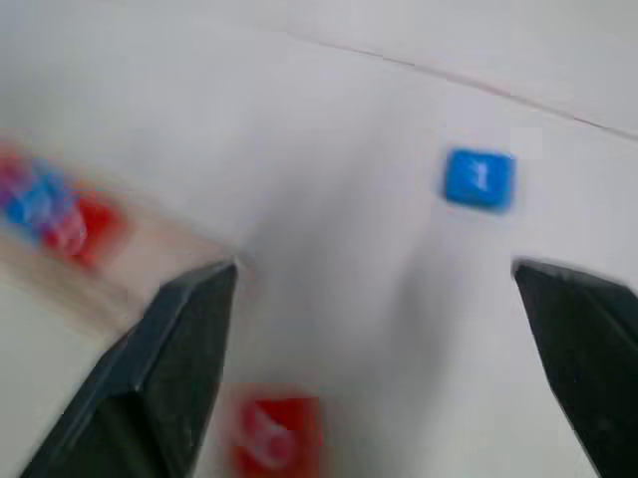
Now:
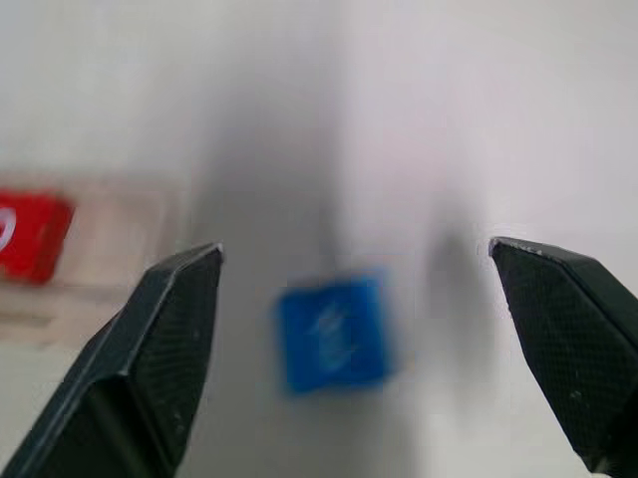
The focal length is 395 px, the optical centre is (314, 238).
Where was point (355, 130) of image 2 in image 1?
[378, 248]
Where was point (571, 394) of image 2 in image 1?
on the gripper
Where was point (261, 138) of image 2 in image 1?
[306, 225]
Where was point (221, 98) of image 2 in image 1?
[289, 182]
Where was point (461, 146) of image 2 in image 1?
[452, 293]
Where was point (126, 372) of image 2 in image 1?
on the gripper
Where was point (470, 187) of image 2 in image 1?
[447, 327]
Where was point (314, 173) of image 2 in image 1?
[335, 267]
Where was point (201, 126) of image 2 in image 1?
[266, 197]
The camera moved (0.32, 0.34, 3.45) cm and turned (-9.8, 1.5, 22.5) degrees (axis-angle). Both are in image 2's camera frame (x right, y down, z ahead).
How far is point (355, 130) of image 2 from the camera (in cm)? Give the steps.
In image 1: (378, 248)
Lens distortion: small
Corrected for the turn = (378, 248) rotated by (9.8, -1.5, -22.5) degrees = (354, 158)
Disparity in y = 158 - 130 = 28 px
Pixels from centre = 158 - 238 = -80 px
Depth = (focal length * move down - pixels from centre * move ahead) / disparity = (395 * 0.34 - (-80) * 3.45) / 28 = (134.3 - (-276)) / 28 = 410.3 / 28 = 14.7 cm
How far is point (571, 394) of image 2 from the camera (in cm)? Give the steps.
In image 1: it moves with the camera, so can't triangulate
Estimated depth ~ 7.0 cm
